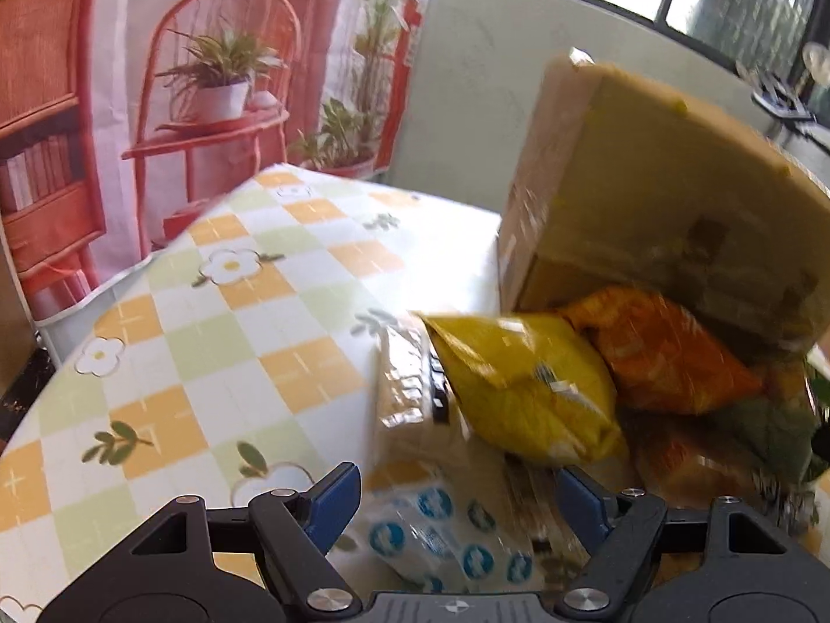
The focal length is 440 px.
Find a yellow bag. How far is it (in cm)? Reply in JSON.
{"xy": [535, 391], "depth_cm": 19.0}
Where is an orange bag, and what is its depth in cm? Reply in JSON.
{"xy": [668, 365], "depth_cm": 20.3}
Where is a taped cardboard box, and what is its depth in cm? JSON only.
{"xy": [639, 183], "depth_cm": 21.1}
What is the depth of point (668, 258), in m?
0.239
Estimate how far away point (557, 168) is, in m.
0.229
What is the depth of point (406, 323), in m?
0.291
